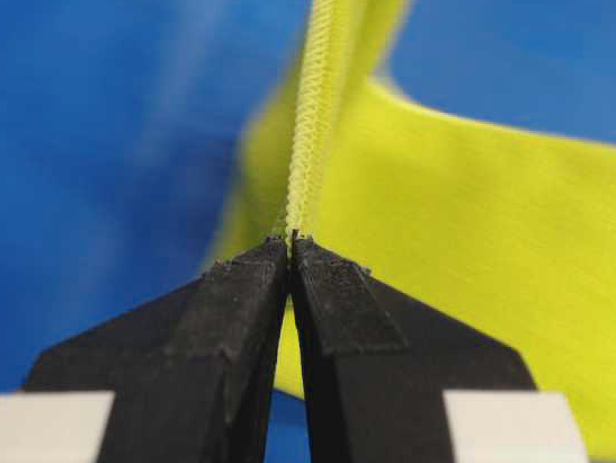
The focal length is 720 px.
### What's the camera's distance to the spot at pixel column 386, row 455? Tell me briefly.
The distance from the camera to the spot at pixel column 386, row 455 is 3.0 inches.

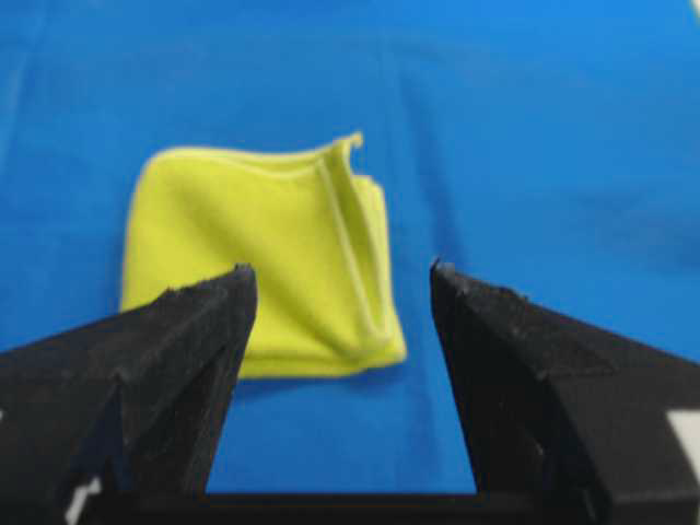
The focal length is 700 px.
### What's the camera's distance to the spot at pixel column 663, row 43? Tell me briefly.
The distance from the camera to the spot at pixel column 663, row 43 is 20.8 inches.

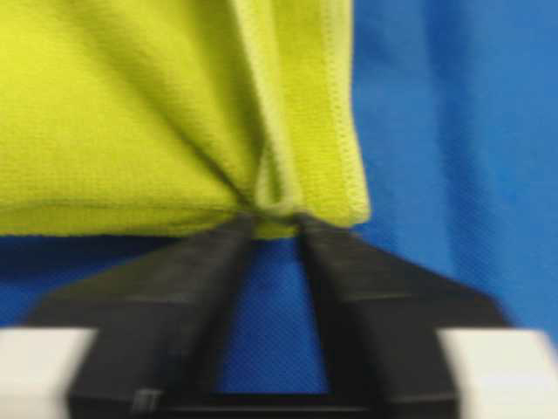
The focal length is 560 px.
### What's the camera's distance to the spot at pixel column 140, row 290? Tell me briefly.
The distance from the camera to the spot at pixel column 140, row 290 is 3.8 inches.

